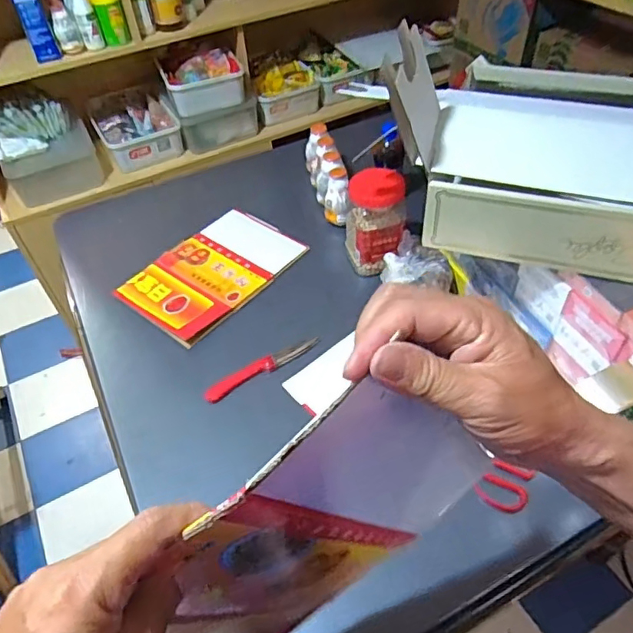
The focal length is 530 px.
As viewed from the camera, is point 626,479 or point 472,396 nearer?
point 472,396

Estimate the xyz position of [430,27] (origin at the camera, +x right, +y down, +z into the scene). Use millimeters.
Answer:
(424, -1075, 1977)

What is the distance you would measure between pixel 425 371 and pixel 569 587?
130.5cm

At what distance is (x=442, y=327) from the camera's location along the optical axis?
0.250 m

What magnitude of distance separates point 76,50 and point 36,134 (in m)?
0.254

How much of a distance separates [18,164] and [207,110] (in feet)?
1.791

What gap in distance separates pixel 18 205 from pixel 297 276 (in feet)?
3.171

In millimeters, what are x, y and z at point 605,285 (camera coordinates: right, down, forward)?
(350, -38, 643)

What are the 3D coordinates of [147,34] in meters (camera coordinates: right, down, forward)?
(-0.462, -0.768, 1.451)

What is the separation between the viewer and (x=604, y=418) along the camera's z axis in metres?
0.259

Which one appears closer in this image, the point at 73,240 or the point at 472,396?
the point at 472,396

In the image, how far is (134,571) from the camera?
22.8 cm

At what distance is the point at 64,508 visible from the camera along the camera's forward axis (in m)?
1.519

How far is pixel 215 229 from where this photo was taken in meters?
1.060

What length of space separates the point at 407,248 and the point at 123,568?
2.503ft

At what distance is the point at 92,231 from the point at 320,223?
0.464 meters

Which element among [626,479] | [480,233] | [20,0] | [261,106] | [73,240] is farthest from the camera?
[261,106]

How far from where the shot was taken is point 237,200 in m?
1.193

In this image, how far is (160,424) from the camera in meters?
0.774

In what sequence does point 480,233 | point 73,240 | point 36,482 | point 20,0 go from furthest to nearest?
point 36,482 → point 20,0 → point 73,240 → point 480,233

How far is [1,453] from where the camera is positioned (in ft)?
5.182

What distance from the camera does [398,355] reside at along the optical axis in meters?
0.239

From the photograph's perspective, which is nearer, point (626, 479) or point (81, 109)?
point (626, 479)
